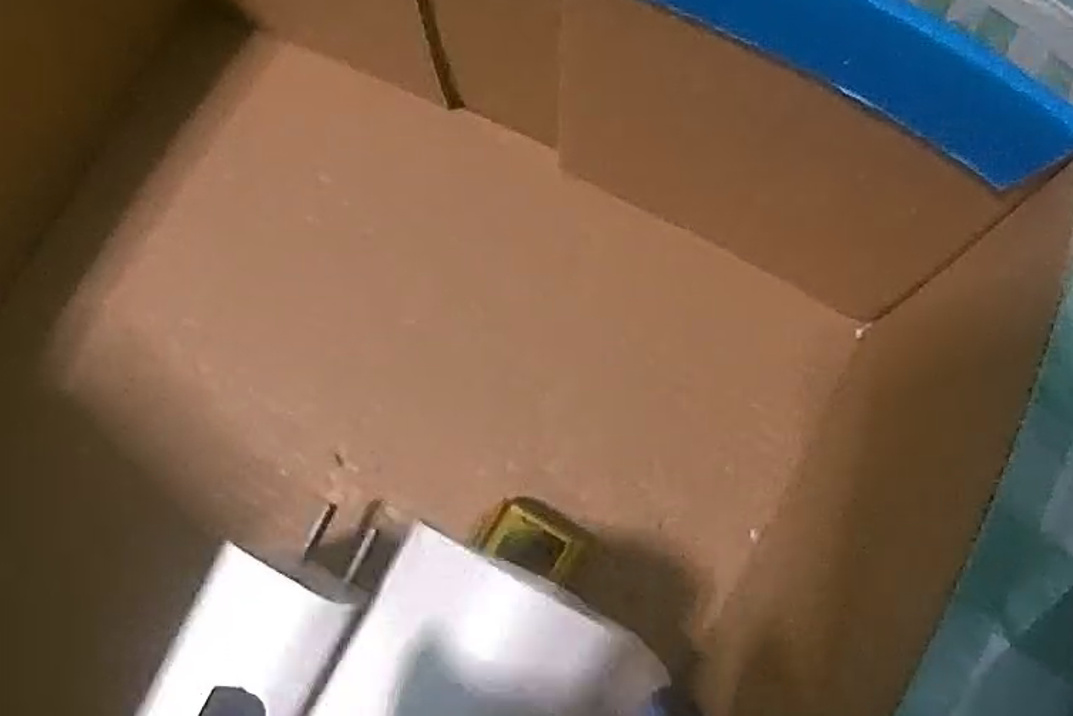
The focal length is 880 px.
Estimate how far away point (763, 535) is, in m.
0.20
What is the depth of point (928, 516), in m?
0.11
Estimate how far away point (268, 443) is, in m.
0.22
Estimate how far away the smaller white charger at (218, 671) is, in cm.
18.4
